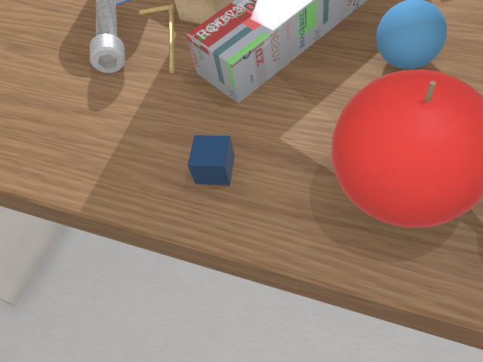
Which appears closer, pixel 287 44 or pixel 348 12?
pixel 287 44

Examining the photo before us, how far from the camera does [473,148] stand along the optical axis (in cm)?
19.1

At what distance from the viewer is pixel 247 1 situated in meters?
0.307

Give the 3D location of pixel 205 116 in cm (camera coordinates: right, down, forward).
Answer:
(-2.4, -4.4, 30.6)

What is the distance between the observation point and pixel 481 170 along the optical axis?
0.638ft

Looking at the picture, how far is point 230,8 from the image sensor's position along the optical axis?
0.305 m

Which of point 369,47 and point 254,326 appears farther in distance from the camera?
point 254,326

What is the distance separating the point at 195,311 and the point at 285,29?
0.684 m

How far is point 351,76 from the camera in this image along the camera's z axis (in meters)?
0.308

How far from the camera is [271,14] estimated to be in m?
0.296

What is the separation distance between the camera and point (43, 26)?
0.382 metres

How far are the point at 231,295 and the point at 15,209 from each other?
61.4 cm

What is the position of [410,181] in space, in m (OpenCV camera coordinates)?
(0.073, 0.000, 0.195)

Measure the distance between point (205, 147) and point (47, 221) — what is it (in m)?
0.803

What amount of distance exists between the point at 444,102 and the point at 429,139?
20 mm

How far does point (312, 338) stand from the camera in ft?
2.679

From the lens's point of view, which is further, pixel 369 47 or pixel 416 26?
pixel 369 47
